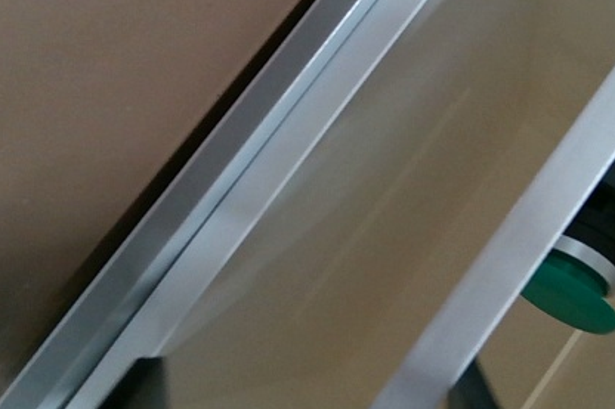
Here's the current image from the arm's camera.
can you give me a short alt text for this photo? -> tilted close-up of silver metal edges and a round green piece
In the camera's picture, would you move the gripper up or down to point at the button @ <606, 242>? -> That's a move up.
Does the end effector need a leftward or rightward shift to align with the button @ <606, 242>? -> My answer: right.
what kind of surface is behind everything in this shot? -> plain tan and brown panels
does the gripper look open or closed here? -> it looks open, with the dark tips at the bottom edge spread apart.
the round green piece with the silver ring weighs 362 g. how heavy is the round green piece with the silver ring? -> it weighs 362 g.
